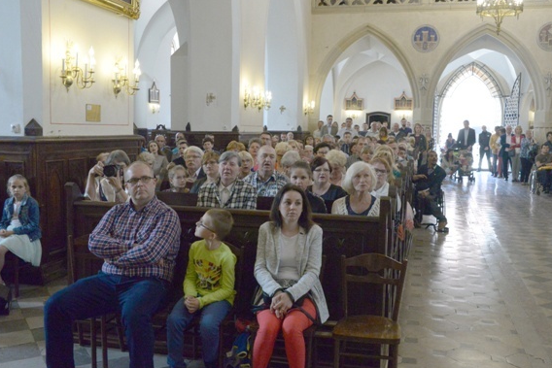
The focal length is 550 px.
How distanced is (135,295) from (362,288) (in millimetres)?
1534

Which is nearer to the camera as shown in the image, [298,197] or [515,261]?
[298,197]

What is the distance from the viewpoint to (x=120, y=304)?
359 cm

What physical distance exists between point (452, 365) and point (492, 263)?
334cm

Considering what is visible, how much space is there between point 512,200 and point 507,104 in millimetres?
13637

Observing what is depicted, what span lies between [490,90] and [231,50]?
19153 millimetres

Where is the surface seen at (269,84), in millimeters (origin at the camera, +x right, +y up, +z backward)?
(-202, 3204, -17798)

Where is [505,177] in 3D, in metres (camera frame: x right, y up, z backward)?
(7.68, 0.23, -18.23)

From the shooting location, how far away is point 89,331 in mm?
4326

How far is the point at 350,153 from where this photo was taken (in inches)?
416

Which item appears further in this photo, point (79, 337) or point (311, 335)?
point (79, 337)

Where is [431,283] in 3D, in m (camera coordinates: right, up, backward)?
(1.74, -1.11, -6.10)

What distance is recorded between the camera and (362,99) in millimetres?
26957

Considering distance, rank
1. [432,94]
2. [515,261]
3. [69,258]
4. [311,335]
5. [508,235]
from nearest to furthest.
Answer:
1. [311,335]
2. [69,258]
3. [515,261]
4. [508,235]
5. [432,94]

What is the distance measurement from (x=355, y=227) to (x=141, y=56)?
54.6 feet

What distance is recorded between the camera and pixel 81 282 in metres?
3.68

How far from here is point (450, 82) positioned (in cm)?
2665

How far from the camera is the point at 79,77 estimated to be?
660cm

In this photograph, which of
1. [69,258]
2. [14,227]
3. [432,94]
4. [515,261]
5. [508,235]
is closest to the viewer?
[69,258]

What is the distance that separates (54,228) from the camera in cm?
622

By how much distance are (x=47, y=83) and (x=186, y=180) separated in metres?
1.86

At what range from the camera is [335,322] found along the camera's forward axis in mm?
3559

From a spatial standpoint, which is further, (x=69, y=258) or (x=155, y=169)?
(x=155, y=169)
